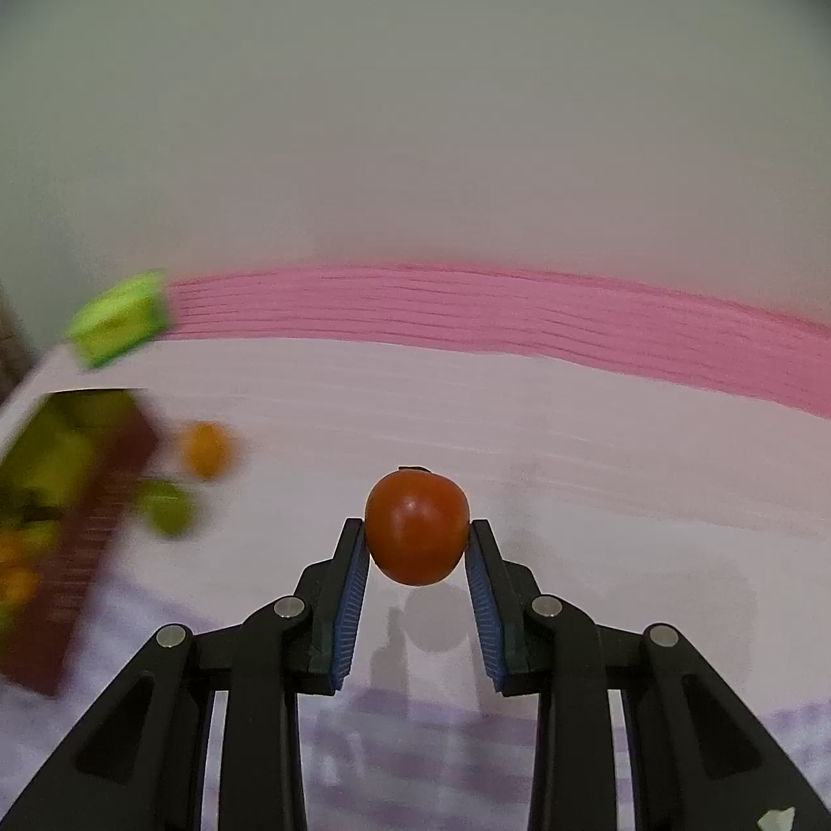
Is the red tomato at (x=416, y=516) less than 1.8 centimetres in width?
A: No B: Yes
A

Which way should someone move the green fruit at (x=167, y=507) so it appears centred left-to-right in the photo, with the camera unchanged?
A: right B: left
A

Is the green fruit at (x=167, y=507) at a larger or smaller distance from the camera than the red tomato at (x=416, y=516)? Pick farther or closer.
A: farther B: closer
A

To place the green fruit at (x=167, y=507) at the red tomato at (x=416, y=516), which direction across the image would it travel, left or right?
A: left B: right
B

